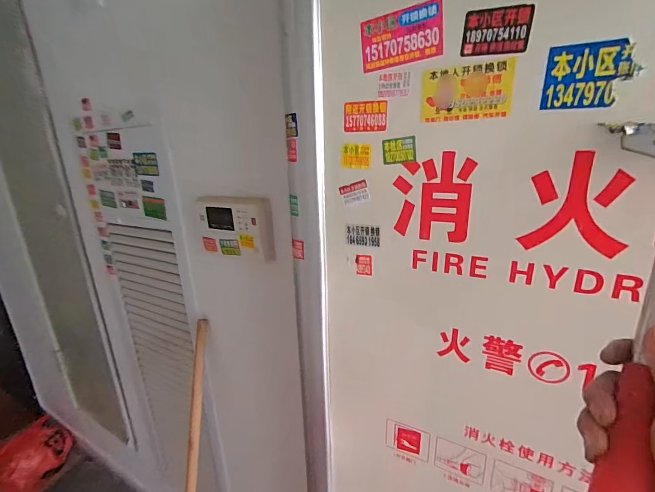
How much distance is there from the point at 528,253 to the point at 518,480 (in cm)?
31.6

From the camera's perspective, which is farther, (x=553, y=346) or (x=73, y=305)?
(x=73, y=305)

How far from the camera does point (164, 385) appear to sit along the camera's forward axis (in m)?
1.205

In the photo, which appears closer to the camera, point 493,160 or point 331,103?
point 493,160

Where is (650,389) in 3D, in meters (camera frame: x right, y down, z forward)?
(0.212, 0.094, 0.237)

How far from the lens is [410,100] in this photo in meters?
0.405

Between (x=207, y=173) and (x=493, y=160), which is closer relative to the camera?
(x=493, y=160)

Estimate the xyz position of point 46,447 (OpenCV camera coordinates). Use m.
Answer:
(-1.318, 0.943, 1.529)

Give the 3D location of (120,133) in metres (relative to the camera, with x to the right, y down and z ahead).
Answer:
(-0.500, -0.272, 0.814)

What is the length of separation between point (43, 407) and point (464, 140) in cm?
204.2

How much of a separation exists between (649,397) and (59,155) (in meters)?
1.309

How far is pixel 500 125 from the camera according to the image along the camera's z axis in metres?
0.372

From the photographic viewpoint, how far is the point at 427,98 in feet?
1.298

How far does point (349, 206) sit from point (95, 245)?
0.979 m

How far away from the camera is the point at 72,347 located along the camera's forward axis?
129.9 centimetres

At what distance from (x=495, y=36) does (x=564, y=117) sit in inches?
4.06

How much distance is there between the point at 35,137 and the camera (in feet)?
3.048

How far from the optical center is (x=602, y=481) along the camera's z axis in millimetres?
233

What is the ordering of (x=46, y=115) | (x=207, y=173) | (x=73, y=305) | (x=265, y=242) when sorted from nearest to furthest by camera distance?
(x=265, y=242), (x=207, y=173), (x=46, y=115), (x=73, y=305)

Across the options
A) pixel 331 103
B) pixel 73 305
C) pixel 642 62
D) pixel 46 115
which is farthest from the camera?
pixel 73 305

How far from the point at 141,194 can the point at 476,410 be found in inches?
33.58

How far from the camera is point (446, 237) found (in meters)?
0.429

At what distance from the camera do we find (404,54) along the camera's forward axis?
0.395 metres
